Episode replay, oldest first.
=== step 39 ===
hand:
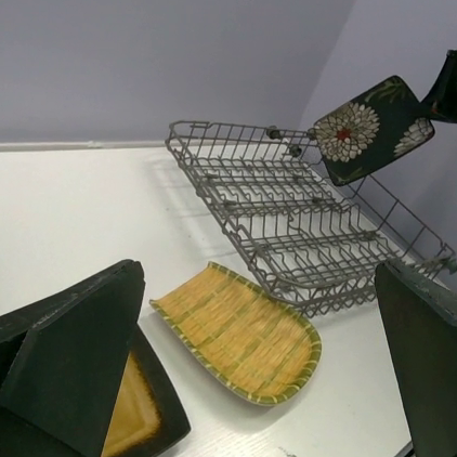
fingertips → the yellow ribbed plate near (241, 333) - 44.1 cm
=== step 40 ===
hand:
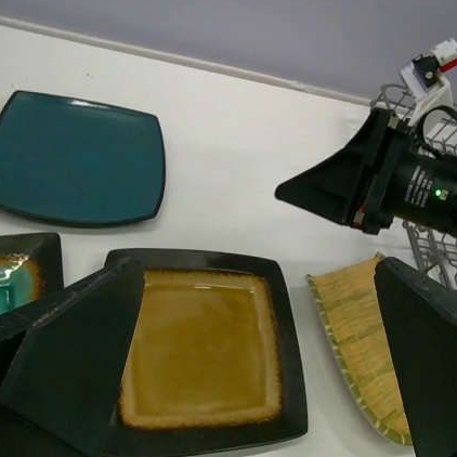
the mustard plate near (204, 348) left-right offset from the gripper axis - 6.5 cm to the left
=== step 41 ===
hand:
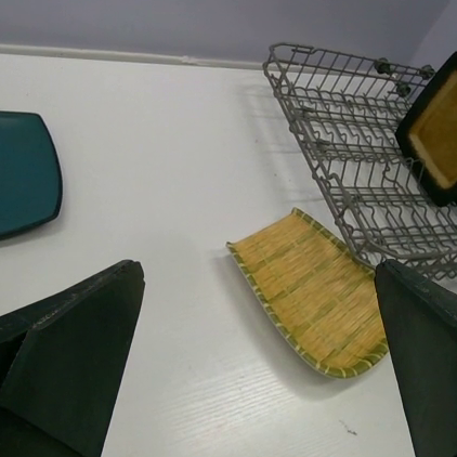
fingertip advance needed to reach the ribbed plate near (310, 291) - 17.8 cm
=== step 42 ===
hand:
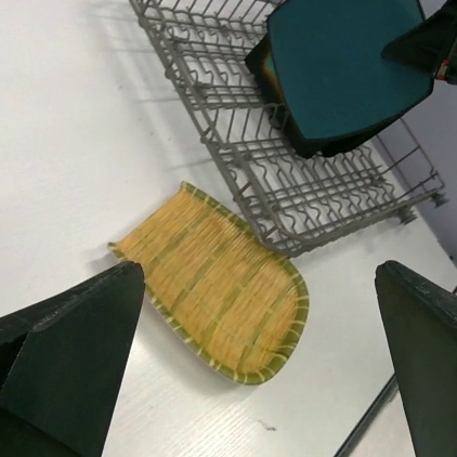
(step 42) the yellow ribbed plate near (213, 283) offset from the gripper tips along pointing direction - 15.4 cm
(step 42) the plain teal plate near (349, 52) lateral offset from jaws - 9.2 cm to the right
